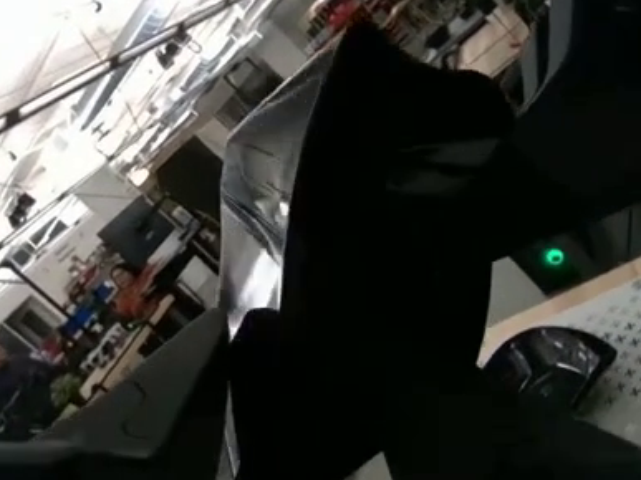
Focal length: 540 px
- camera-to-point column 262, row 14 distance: 5.07 m
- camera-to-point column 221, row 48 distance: 5.03 m
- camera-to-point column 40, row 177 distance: 4.40 m
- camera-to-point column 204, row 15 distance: 4.94 m
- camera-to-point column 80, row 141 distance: 4.56 m
